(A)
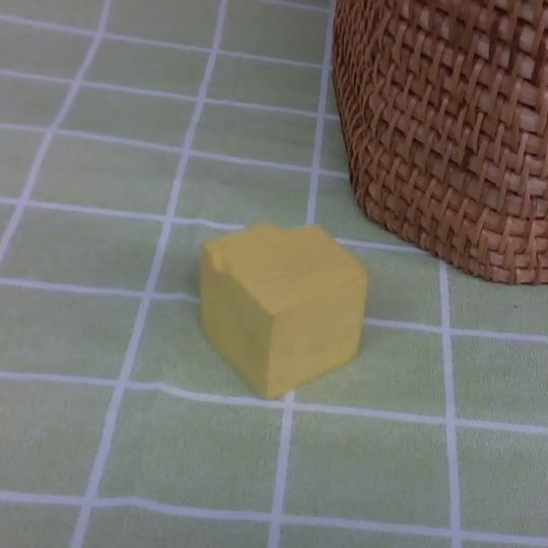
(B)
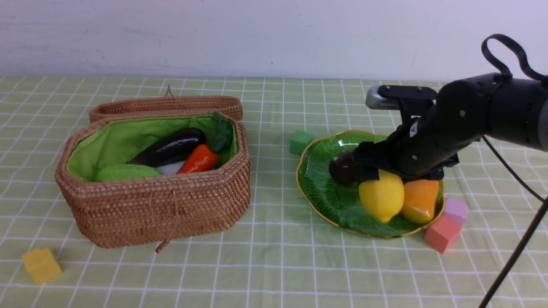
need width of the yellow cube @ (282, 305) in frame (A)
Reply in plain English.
roughly 0.049 metres
